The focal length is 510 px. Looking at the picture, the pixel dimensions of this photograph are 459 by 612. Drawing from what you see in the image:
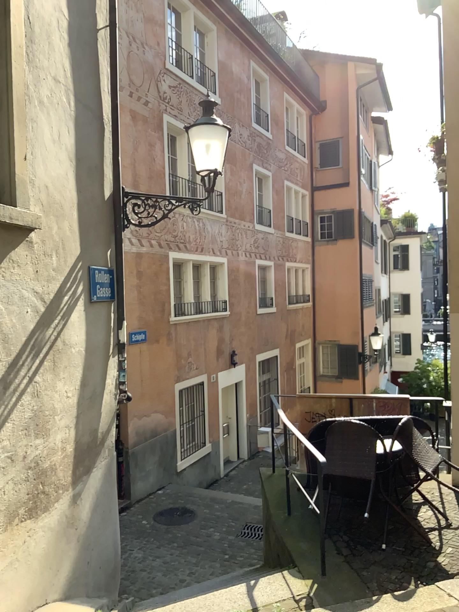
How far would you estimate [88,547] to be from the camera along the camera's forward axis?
449cm

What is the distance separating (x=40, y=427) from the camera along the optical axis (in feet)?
11.7

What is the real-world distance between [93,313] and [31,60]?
1985mm

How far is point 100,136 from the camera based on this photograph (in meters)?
4.61

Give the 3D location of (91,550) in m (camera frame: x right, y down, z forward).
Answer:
(-1.25, 2.20, 4.56)

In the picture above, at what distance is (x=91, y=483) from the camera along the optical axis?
4.45 m

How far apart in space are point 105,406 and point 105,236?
1.56 metres

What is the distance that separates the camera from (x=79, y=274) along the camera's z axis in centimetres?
413

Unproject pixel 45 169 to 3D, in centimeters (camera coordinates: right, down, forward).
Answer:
(-131, -95, 361)

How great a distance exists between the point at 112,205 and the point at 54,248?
1187mm

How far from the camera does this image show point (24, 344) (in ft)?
10.9

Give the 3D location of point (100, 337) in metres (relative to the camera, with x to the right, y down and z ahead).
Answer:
(-1.16, 0.29, 4.56)

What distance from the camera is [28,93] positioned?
3.46 m

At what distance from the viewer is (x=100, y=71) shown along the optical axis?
4656 mm

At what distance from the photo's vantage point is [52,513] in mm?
3713
